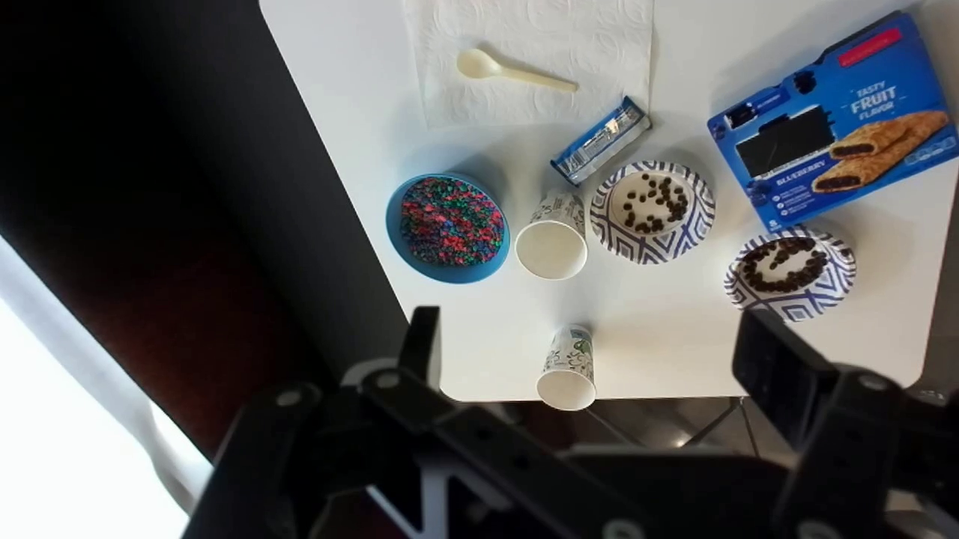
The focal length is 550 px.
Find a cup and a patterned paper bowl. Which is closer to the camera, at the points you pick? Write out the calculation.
Cup: pixel (564, 384), depth: about 84.6 cm
Patterned paper bowl: pixel (644, 245), depth: about 73.7 cm
Comparison: 73.7 < 84.6
Closer to the camera: patterned paper bowl
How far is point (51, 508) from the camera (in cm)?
86.8
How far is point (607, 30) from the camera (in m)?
0.599
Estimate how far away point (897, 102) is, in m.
0.545
